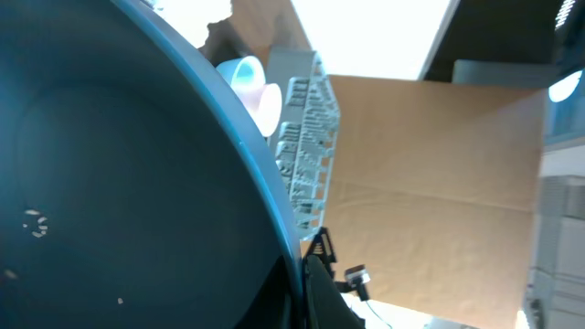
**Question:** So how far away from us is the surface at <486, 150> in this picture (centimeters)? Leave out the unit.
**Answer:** 101.7

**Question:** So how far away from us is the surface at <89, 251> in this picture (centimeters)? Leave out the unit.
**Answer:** 13.7

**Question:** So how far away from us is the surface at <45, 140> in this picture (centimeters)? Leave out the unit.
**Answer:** 12.6

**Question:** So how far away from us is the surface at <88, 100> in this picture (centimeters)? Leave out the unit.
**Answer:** 11.5

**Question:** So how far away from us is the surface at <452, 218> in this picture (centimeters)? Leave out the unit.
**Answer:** 102.7

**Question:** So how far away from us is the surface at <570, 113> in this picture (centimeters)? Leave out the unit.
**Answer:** 267.3

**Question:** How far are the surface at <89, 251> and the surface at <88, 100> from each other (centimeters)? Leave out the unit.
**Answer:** 7.1

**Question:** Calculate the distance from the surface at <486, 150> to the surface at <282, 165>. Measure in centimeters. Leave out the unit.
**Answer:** 80.5

